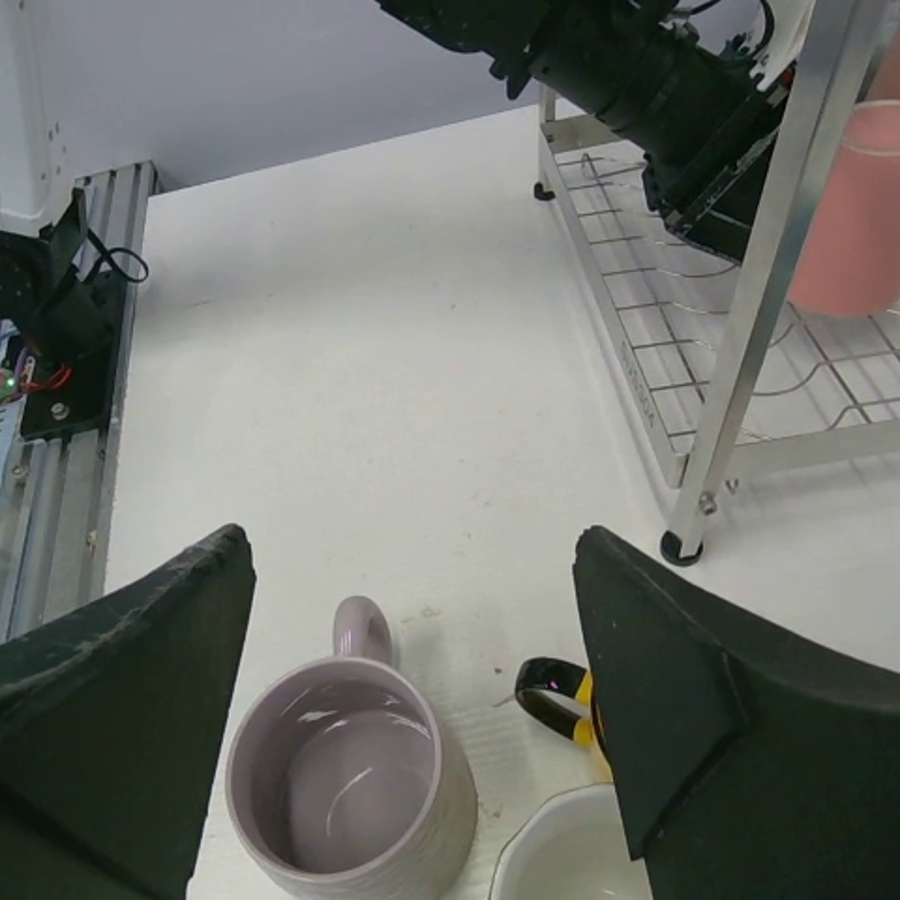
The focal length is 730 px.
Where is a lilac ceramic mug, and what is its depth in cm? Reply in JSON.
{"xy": [349, 782], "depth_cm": 36.6}
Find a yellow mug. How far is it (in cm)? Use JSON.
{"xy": [544, 679], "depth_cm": 31.4}
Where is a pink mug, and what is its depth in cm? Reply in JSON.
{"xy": [874, 216], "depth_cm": 40.8}
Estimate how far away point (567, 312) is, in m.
0.564
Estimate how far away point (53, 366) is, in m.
0.596
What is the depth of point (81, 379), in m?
0.589
